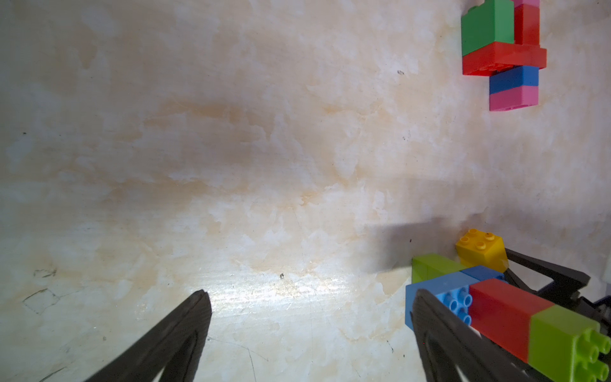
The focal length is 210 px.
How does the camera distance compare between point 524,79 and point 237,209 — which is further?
point 524,79

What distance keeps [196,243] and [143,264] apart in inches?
1.30

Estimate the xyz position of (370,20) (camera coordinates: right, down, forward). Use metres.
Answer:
(0.056, -0.136, 0.191)

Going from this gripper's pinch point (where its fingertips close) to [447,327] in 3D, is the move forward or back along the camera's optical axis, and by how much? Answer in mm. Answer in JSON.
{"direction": "back", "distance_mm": 20}

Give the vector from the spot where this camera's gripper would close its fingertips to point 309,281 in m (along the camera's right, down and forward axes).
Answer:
(0.001, 0.029, 0.089)

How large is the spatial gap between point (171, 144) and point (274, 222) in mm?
88

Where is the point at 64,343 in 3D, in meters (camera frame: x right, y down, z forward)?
(-0.146, 0.090, 0.128)

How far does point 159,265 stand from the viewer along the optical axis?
14.3 centimetres

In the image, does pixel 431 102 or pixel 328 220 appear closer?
pixel 328 220

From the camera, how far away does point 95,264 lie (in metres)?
0.13

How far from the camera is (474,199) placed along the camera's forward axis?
259mm

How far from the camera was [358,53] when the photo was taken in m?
0.19

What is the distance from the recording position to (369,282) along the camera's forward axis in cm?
20.9

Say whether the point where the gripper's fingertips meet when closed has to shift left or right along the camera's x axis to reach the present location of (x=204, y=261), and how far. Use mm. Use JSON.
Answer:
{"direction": "left", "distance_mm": 74}

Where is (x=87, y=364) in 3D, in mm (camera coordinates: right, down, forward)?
(-137, 105, 132)

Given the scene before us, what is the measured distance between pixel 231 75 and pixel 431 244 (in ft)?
0.82

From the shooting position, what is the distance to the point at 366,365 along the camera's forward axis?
21.4 centimetres

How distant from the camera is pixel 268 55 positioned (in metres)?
0.16

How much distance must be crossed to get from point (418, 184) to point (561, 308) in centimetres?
12.5

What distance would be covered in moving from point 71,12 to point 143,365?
0.17 m

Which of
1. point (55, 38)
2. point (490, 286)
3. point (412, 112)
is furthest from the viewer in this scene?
point (412, 112)

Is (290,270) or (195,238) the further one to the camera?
(290,270)

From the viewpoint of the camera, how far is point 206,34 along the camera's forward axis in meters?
0.14

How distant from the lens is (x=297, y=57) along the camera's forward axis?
16.9cm

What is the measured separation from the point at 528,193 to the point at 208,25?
0.42m

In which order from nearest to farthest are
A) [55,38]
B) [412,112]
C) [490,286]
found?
1. [55,38]
2. [490,286]
3. [412,112]

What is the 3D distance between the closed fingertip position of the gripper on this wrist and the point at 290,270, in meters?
0.09
